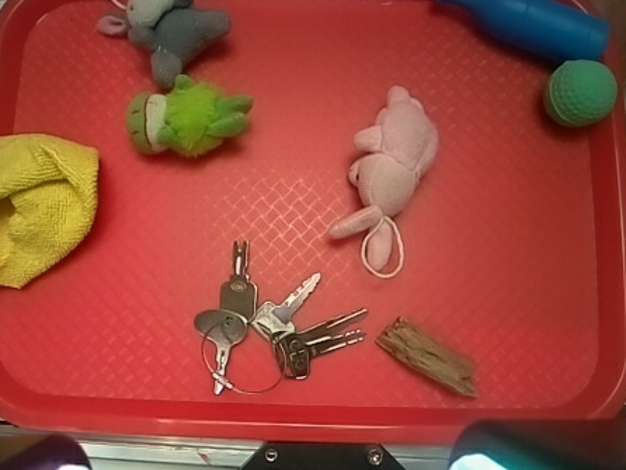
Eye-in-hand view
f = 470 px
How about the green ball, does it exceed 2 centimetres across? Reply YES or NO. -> YES
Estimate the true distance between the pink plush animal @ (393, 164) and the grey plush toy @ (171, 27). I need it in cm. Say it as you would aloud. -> sixteen centimetres
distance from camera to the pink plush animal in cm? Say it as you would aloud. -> twenty-six centimetres
